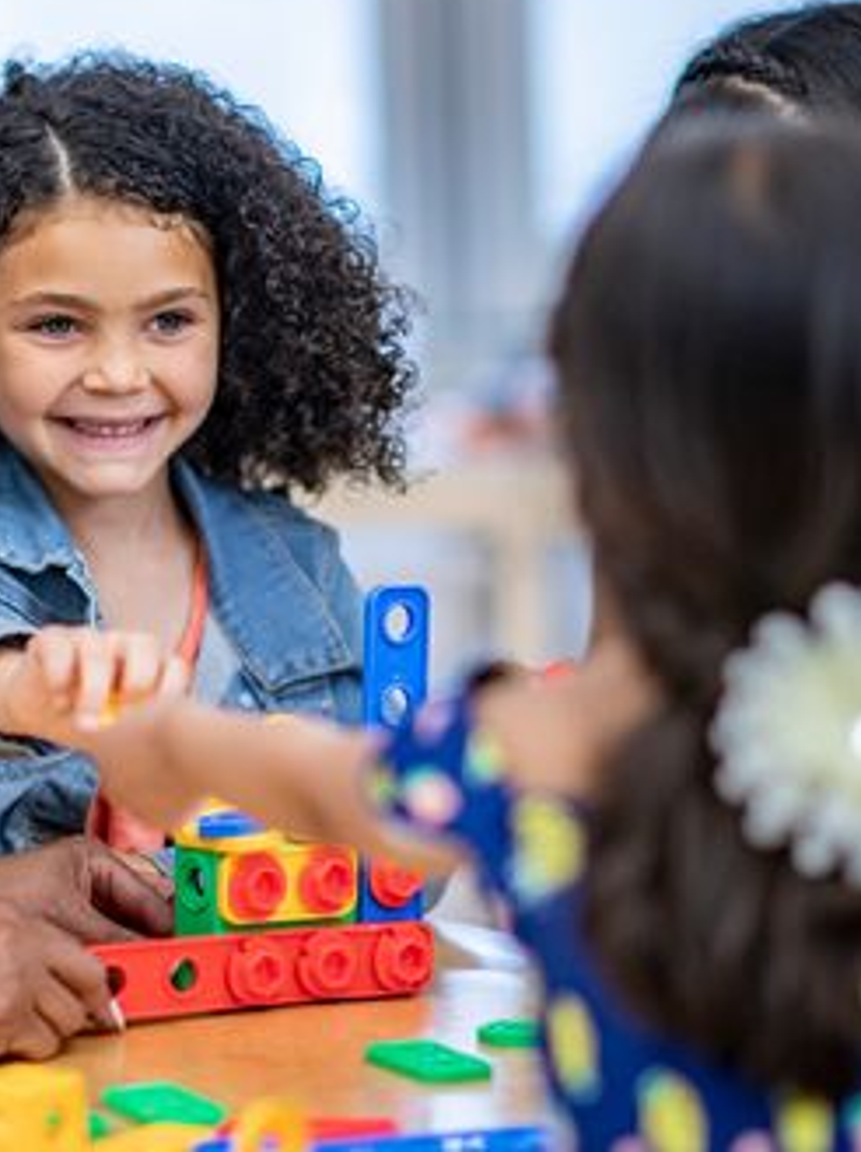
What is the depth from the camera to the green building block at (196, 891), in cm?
160.5
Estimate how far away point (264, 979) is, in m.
1.58
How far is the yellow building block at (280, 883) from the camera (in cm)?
160.1
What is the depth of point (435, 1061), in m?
1.46
